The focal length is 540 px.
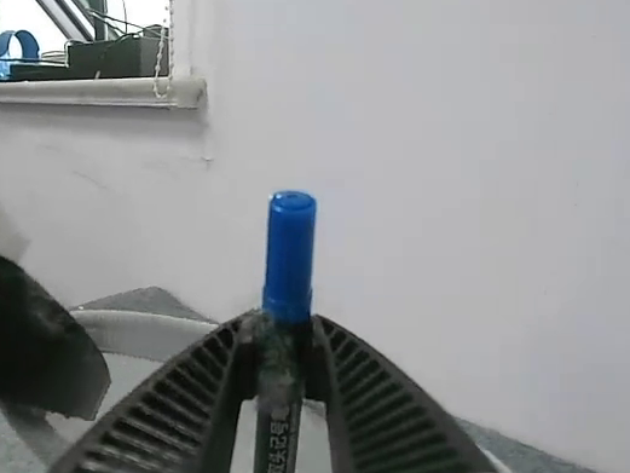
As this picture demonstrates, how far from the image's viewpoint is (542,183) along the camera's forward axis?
42.0cm

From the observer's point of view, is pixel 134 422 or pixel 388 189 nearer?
pixel 134 422

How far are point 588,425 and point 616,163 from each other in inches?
8.56

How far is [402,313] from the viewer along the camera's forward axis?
21.10 inches

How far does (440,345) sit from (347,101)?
0.816ft

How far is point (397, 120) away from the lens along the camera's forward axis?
1.600 feet

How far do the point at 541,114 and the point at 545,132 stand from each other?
14mm

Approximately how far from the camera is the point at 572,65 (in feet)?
1.290

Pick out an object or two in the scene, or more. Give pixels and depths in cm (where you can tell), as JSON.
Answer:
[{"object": "pen", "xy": [290, 252]}, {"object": "pale wall", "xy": [463, 169], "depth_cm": 45.8}]

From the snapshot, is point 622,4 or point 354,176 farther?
point 354,176

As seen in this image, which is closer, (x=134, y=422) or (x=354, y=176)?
(x=134, y=422)

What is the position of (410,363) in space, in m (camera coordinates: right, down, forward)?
(0.096, 0.127, 0.550)

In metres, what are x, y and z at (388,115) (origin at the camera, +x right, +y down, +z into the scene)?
(0.067, -0.110, 0.492)

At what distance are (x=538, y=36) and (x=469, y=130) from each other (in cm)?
8.5

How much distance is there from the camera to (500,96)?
0.429 metres

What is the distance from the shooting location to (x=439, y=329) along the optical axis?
51.6cm

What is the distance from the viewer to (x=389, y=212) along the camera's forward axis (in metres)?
0.511

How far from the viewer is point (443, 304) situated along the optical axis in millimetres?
504
